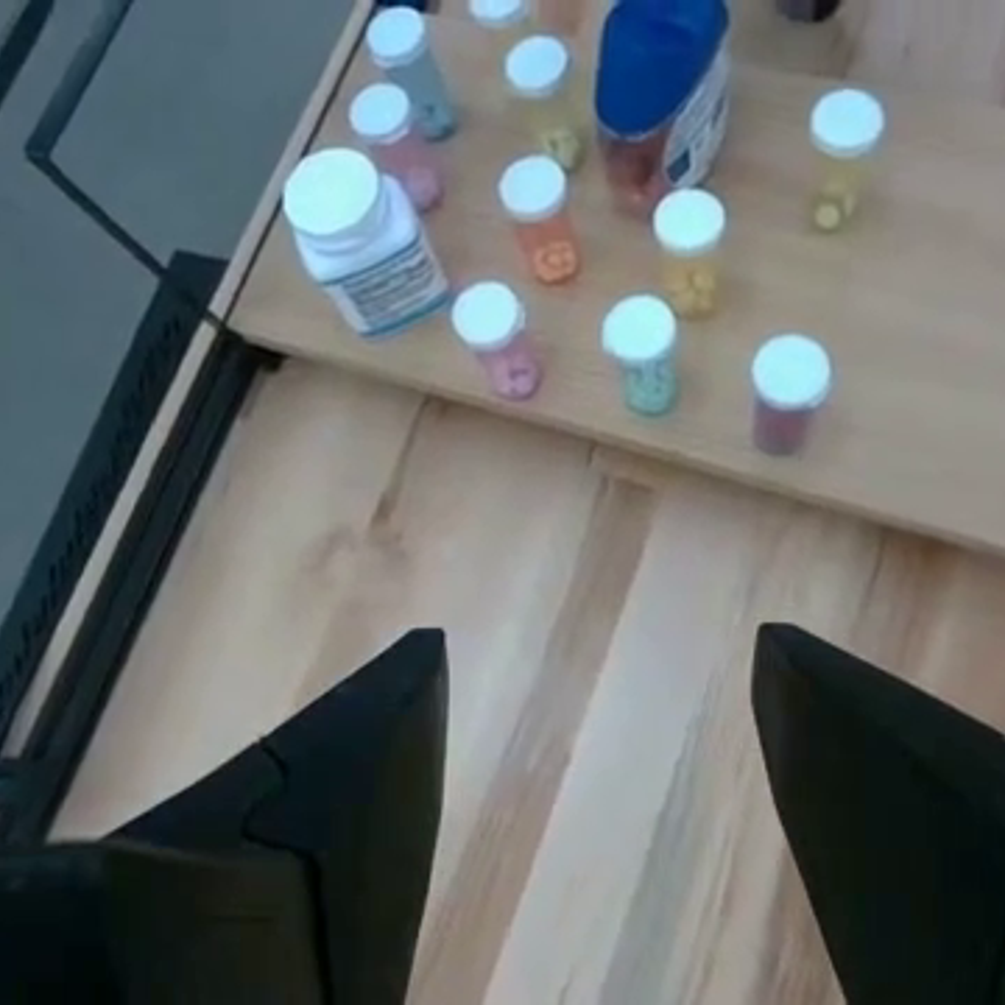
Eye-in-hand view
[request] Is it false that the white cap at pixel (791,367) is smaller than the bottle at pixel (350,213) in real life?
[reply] no
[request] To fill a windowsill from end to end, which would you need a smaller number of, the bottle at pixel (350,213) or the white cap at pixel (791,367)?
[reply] the bottle
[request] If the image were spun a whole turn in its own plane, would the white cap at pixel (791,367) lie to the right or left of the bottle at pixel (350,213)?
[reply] right
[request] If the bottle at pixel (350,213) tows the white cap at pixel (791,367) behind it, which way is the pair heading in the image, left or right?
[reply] left
